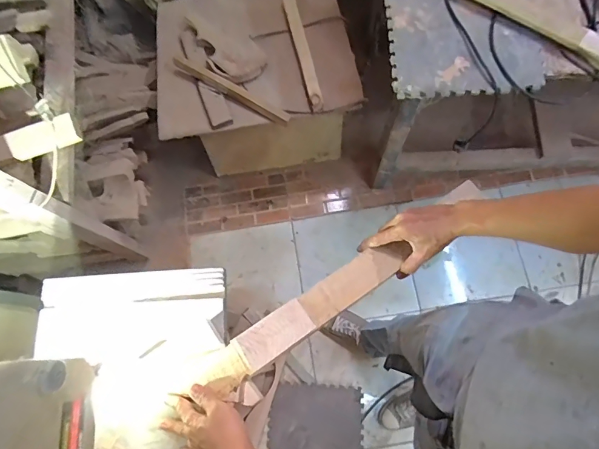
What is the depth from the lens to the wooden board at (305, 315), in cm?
60.9
